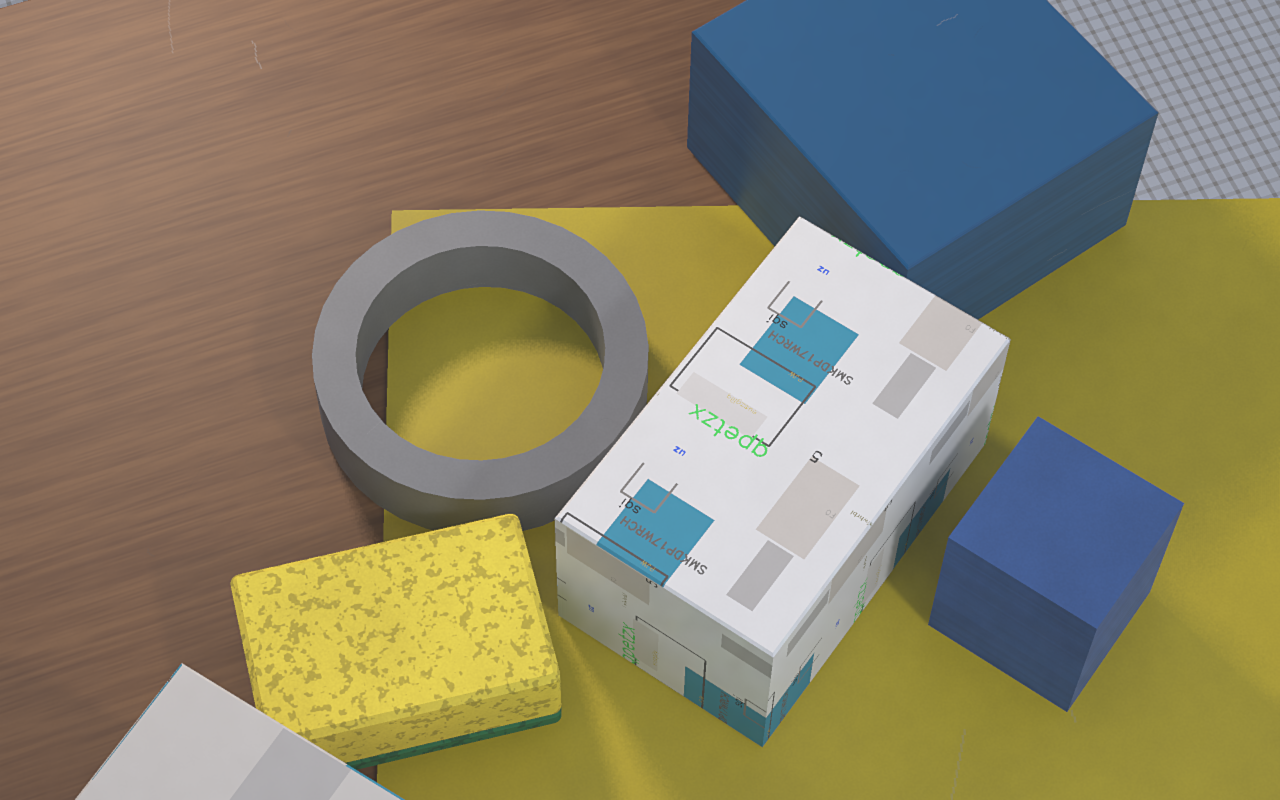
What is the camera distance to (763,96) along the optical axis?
845 mm

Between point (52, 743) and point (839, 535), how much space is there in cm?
23.8

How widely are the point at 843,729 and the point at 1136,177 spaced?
0.202 meters

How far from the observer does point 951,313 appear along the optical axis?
0.806m

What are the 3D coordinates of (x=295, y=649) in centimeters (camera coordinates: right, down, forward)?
(-9.8, 7.1, 78.7)

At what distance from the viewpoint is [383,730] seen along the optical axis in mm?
783

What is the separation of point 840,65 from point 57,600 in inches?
11.30

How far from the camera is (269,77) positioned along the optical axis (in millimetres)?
927

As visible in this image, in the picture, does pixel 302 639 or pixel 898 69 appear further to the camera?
pixel 898 69

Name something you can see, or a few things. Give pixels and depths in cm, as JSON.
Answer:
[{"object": "box", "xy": [921, 134], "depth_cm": 83.9}, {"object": "sponge", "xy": [402, 643], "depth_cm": 78.8}]

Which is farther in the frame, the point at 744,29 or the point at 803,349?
the point at 744,29

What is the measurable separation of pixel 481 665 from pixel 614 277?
0.140m

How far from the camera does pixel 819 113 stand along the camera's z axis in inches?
33.15

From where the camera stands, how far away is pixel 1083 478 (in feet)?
2.584

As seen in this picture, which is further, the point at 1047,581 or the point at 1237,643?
the point at 1237,643

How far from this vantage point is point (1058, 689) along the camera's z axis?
806 millimetres

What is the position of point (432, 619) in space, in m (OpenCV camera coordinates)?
(-0.059, 0.063, 0.792)

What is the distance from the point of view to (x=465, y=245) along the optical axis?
0.864 metres
